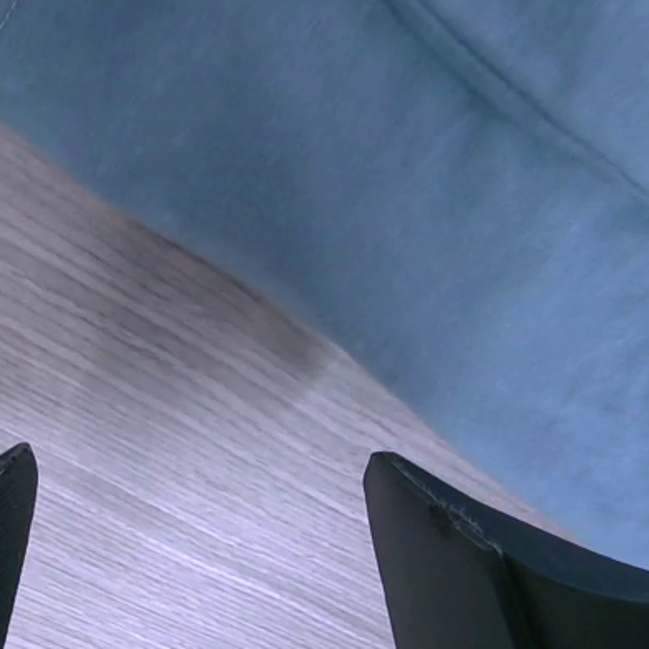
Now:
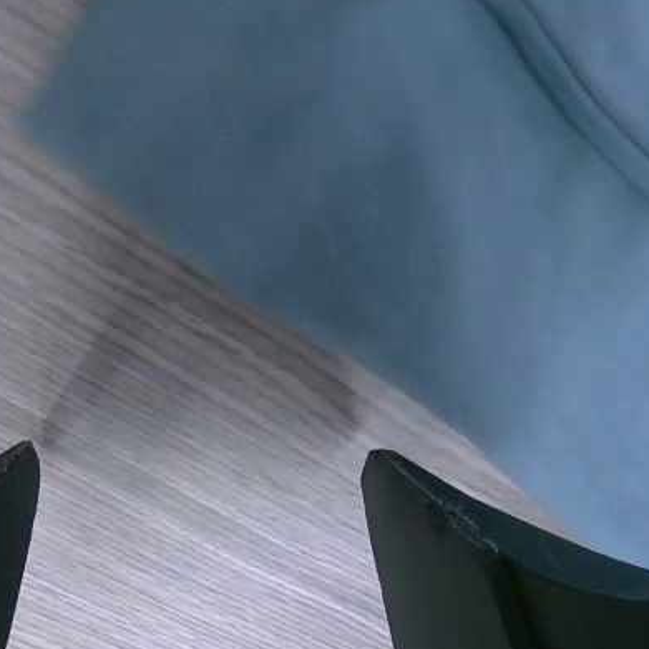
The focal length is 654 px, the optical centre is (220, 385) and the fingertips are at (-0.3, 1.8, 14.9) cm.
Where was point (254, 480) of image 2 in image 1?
[191, 479]
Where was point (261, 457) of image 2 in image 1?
[196, 458]
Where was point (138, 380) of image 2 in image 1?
[81, 391]
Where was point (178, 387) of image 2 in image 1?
[118, 396]
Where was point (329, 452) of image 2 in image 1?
[258, 452]
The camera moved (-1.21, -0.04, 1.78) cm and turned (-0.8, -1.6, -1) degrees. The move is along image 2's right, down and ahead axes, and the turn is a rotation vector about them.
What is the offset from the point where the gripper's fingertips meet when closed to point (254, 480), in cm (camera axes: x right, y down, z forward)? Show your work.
In image 1: (191, 479)
Lens distortion: small
With the camera's turn undone = (191, 479) rotated by (0.8, 1.6, 1) degrees = (208, 469)
Parallax in x = 208 − 254 = -46 px
Pixels from centre = 208 − 220 = -12 px
Depth = (focal length × move right − pixels from centre × move ahead) / parallax = (654 × (-1.21) − (-12) × 1.78) / (-46) = (-791.34 − (-21.36)) / (-46) = -769.98 / (-46) = 16.7 cm
Right of the camera = (x − centre x) × depth / focal length = (254 − 220) × 16.7 / 654 = 0.9 cm
Down from the camera = (y − centre y) × depth / focal length = (480 − 385) × 16.7 / 654 = 2.4 cm
From the fingertips = (right, down, depth) − fingertips = (0.9, 2.4, 16.7) − (-0.3, 1.8, 14.9) = (1.2, 0.6, 1.8) cm
Between the fingers? maybe
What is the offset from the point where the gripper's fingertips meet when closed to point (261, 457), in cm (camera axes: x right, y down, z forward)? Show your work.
In image 1: (196, 458)
Lens distortion: small
With the camera's turn undone = (196, 458) rotated by (0.8, 1.6, 1) degrees = (213, 448)
Parallax in x = 213 − 261 = -48 px
Pixels from centre = 213 − 220 = -7 px
Depth = (focal length × move right − pixels from centre × move ahead) / parallax = (654 × (-1.21) − (-7) × 1.78) / (-48) = (-791.34 − (-12.46)) / (-48) = -778.88 / (-48) = 16.2 cm
Right of the camera = (x − centre x) × depth / focal length = (261 − 220) × 16.2 / 654 = 1.0 cm
Down from the camera = (y − centre y) × depth / focal length = (457 − 385) × 16.2 / 654 = 1.8 cm
From the fingertips = (right, down, depth) − fingertips = (1.0, 1.8, 16.2) − (-0.3, 1.8, 14.9) = (1.3, 0.0, 1.3) cm
Between the fingers? maybe
